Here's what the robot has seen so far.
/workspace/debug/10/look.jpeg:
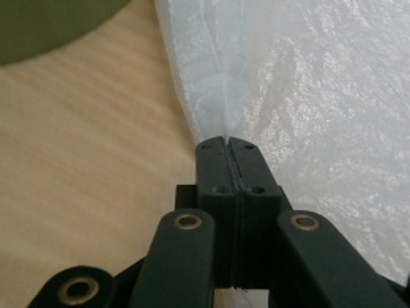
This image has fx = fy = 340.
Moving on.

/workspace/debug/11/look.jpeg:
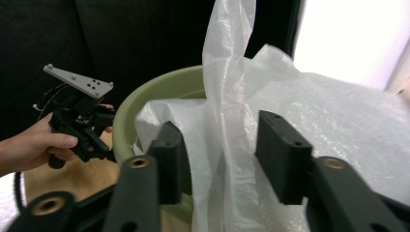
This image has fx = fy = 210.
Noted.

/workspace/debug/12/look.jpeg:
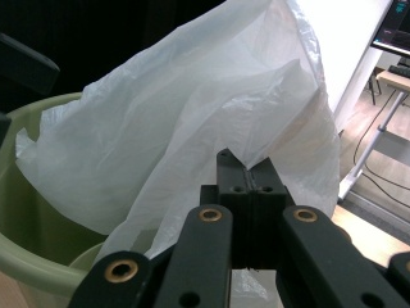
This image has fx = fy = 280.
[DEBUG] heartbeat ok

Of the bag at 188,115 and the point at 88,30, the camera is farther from the point at 88,30.
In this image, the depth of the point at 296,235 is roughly 0.062 metres.
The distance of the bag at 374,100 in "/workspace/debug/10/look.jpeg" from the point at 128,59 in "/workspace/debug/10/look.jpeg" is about 0.100 metres.
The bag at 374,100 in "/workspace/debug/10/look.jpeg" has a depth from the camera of 0.133 metres.
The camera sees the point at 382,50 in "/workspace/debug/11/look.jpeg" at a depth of 1.367 metres.
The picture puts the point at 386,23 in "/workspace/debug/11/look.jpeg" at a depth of 1.303 metres.
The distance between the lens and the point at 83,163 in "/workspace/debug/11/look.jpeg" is 0.392 metres.
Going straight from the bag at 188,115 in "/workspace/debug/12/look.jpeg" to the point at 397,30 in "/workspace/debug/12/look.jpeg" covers 1.777 metres.
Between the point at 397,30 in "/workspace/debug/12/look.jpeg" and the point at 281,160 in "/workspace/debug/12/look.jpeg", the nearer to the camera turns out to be the point at 281,160 in "/workspace/debug/12/look.jpeg".
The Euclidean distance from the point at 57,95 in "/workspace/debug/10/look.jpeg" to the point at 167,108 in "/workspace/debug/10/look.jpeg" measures 0.046 metres.
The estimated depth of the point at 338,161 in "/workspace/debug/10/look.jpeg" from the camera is 0.117 metres.
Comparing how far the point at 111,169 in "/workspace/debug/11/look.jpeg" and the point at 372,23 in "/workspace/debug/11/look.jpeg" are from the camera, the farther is the point at 372,23 in "/workspace/debug/11/look.jpeg".
